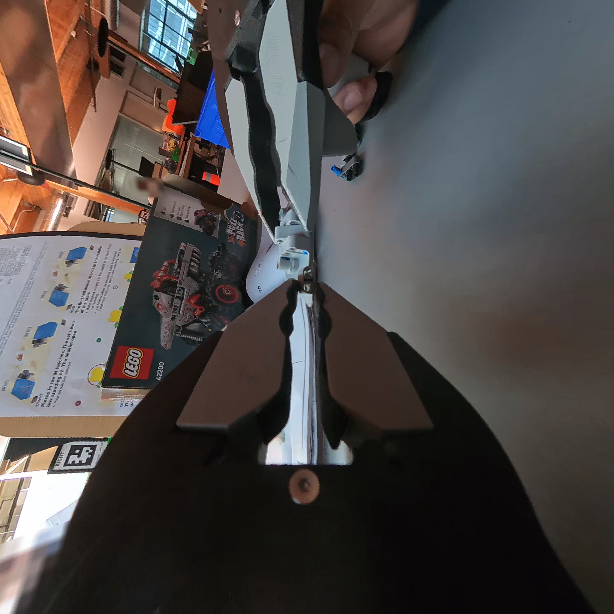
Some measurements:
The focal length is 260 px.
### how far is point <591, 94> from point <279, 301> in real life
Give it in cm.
I'd say 15 centimetres.

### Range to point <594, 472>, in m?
Looks like 0.08 metres.

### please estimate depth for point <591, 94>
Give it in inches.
That's 4 inches.

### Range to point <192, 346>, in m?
About 0.28 metres.

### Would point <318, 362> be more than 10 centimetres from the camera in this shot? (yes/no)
yes

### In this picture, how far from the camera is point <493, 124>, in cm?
Looks like 13 centimetres.

